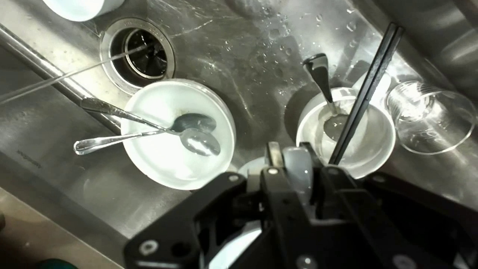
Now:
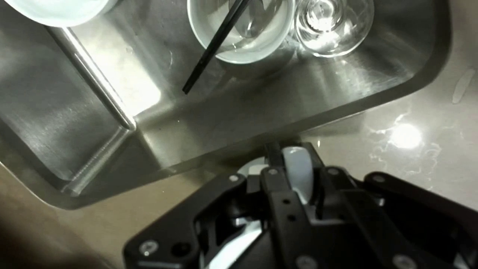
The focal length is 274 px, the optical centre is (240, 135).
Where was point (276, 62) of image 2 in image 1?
hidden
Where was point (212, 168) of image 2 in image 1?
out of view
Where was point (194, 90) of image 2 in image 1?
hidden
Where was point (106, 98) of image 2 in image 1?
hidden
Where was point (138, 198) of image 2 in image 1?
out of view
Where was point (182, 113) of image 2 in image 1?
hidden
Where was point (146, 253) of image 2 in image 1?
on the gripper
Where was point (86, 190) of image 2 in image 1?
out of view
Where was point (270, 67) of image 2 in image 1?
hidden
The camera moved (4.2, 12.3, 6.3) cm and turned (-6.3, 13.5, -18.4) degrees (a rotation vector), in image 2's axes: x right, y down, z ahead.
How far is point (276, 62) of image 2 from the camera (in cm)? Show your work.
Same point in image 1: hidden, so can't triangulate
Depth by eye ≈ 36.8 cm
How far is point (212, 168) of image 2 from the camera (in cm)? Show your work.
Same point in image 1: out of view, so can't triangulate
Depth by eye ≈ 24.6 cm
